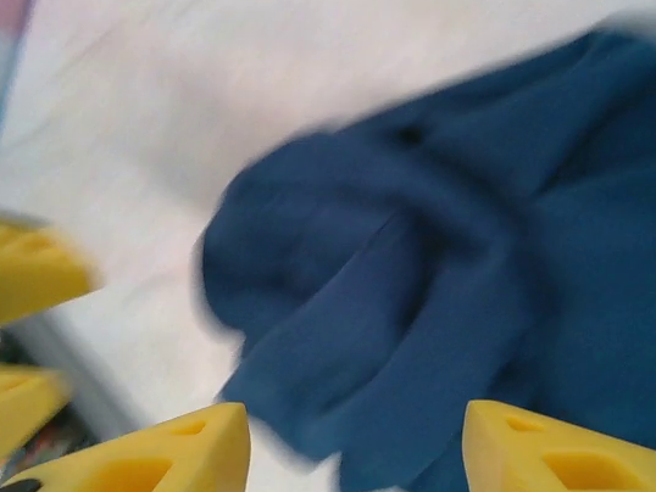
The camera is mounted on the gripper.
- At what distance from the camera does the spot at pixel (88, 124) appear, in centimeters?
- 46.0 cm.
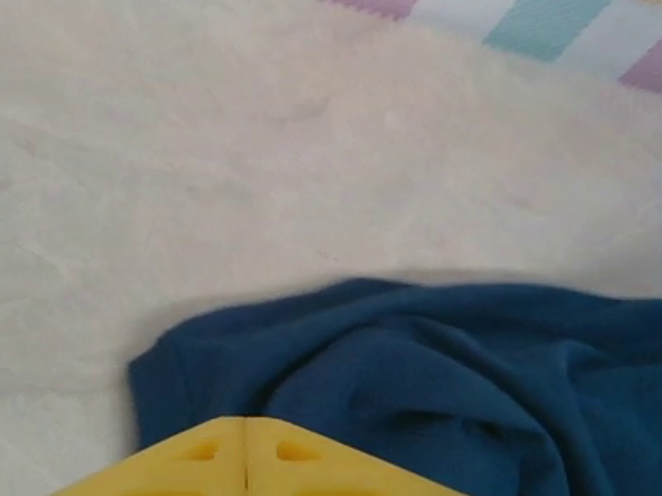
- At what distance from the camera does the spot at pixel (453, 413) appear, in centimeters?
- 31.1 cm.
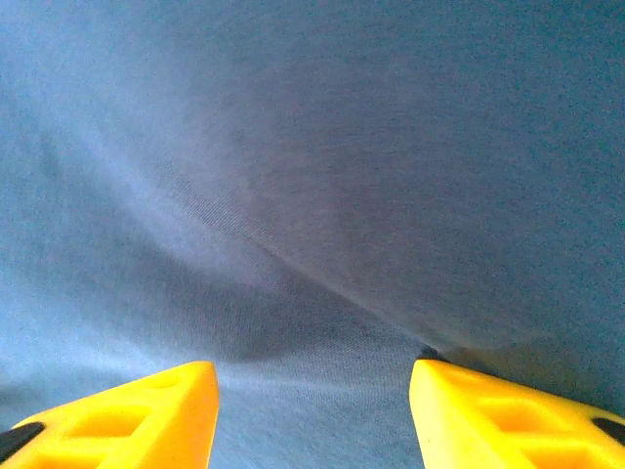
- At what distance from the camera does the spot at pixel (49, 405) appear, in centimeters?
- 16.9 cm.
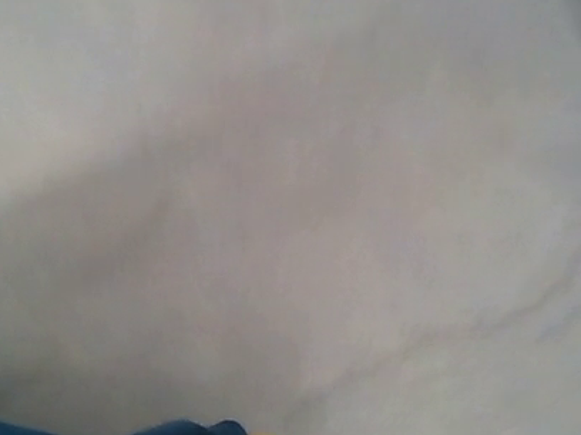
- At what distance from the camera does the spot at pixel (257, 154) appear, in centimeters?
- 30.0 cm.
